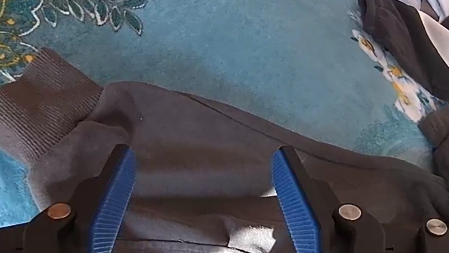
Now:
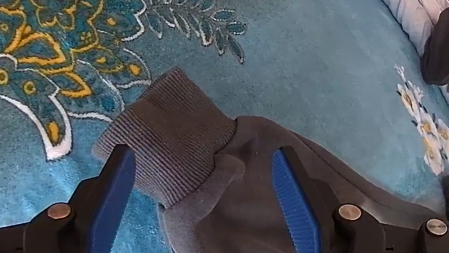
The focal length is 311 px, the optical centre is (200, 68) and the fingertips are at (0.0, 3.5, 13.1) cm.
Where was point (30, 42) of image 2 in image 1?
out of view
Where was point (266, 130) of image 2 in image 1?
[141, 94]
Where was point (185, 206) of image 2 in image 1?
[35, 169]
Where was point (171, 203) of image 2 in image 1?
[31, 168]
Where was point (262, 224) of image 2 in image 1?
[150, 192]
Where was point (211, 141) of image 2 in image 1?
[70, 109]
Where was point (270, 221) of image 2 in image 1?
[163, 190]
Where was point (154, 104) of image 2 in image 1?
[24, 84]
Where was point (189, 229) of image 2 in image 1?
[40, 190]
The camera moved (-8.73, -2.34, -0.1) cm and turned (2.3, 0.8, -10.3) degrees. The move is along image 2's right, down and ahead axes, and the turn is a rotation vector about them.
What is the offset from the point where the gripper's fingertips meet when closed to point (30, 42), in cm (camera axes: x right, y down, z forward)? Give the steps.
Same point in image 1: out of view, so can't triangulate
Depth ≈ 18.7 cm
Right of the camera ≈ -11.5 cm
Down from the camera ≈ -1.8 cm
From the fingertips = (right, down, depth) - fingertips = (-11.5, -1.8, 18.7) - (0.0, 3.5, 13.1) = (-11.5, -5.3, 5.6) cm
Would the fingertips close on that exact spot? no
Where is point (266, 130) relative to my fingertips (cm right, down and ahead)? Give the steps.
Same point in image 1: (141, 94)
Lens distortion: small
Corrected for the turn = (141, 94) rotated by (-2.3, -0.8, 10.3) degrees = (131, 95)
Shift in x = 131 - 266 = -135 px
Pixels from centre = 131 - 200 = -69 px
Depth = (focal length · move right - pixels from centre · move ahead) / shift = (311 · (-8.73) - (-69) · (-0.1)) / (-135) = (-2715.03 - 6.9) / (-135) = -2721.93 / (-135) = 20.2 cm
Right of the camera = (x - centre x) · depth / focal length = (266 - 200) · 20.2 / 311 = 4.3 cm
Down from the camera = (y - centre y) · depth / focal length = (130 - 68) · 20.2 / 311 = 4.0 cm
From the fingertips = (right, down, depth) - fingertips = (4.3, 4.0, 20.2) - (0.0, 3.5, 13.1) = (4.3, 0.5, 7.1) cm
Would the fingertips close on that exact spot? no
